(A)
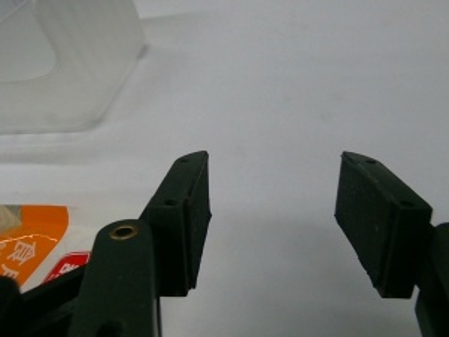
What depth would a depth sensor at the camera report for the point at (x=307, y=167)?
18.0 centimetres
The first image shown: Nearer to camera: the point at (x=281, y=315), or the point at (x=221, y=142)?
the point at (x=281, y=315)
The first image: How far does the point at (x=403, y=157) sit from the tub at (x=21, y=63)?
30.3 centimetres
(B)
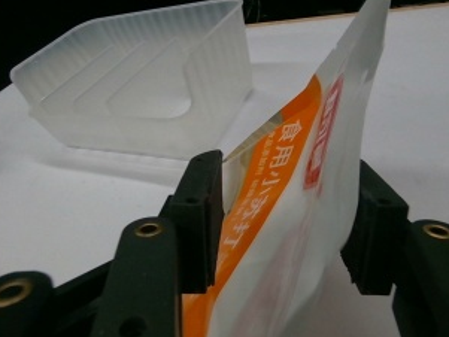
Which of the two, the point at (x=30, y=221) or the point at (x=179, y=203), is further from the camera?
the point at (x=30, y=221)
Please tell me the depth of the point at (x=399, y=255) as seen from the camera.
7.3 centimetres
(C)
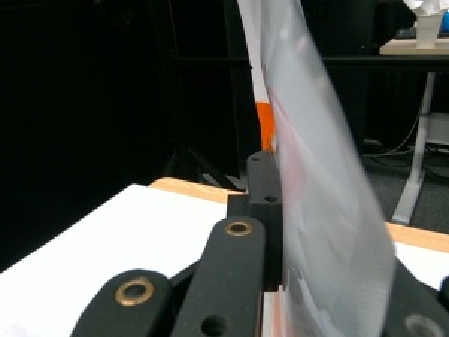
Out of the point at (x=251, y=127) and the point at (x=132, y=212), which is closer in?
the point at (x=132, y=212)
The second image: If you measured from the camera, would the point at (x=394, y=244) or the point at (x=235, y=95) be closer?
the point at (x=394, y=244)
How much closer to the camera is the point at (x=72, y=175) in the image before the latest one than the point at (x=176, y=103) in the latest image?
116.9 centimetres
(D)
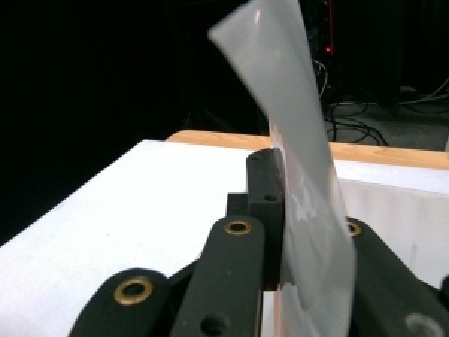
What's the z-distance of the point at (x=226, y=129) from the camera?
149.8 centimetres
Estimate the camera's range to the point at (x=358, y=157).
36.4 centimetres
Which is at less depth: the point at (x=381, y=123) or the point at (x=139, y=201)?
the point at (x=139, y=201)
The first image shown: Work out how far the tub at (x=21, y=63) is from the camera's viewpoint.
28.3 centimetres
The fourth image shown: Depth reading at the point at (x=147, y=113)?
126.8 centimetres
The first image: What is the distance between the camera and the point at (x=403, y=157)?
16.8 centimetres
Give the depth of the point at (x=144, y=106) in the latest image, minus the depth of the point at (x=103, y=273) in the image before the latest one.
80.0 centimetres
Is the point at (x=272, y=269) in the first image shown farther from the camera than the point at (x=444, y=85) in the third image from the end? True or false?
false
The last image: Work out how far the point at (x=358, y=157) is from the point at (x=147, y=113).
102.9 centimetres
